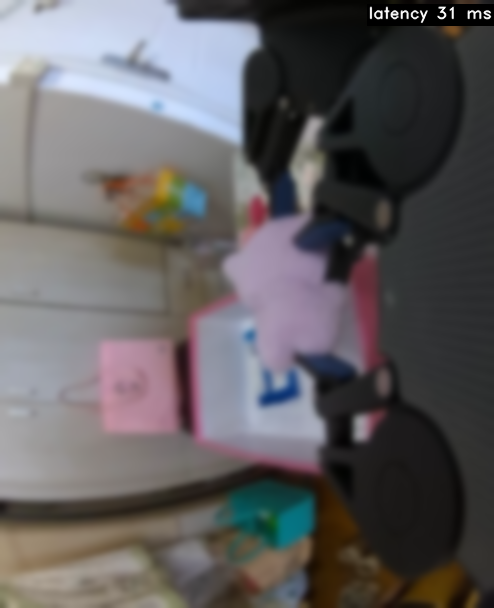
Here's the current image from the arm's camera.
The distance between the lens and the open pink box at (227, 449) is 34.7 centimeters.
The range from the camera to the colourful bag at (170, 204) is 82.7 centimeters.
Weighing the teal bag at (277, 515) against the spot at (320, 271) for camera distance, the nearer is the spot at (320, 271).
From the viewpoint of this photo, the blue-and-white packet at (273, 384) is 40.9 centimeters away.
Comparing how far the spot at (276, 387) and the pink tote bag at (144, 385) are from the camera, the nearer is the spot at (276, 387).
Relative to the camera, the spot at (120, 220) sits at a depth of 90.8 centimeters.
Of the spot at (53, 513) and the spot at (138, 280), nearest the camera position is the spot at (53, 513).
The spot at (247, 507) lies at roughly 84.9 centimeters from the camera.
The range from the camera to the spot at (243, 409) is 45.7 centimeters.
